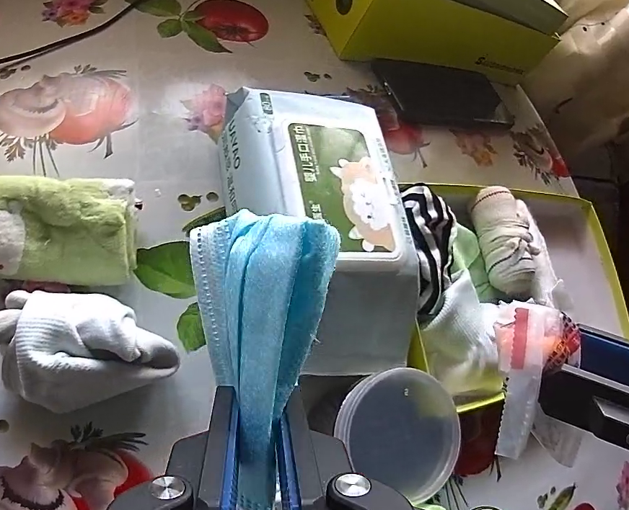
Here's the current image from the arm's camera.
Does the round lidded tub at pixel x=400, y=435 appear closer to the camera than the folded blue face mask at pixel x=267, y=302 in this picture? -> No
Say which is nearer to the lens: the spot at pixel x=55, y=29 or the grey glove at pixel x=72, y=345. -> I'd say the grey glove at pixel x=72, y=345.
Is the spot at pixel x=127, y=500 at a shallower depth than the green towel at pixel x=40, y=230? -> Yes
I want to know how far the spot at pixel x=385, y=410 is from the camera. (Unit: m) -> 0.203 meters from the camera.
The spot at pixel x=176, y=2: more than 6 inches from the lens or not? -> Yes
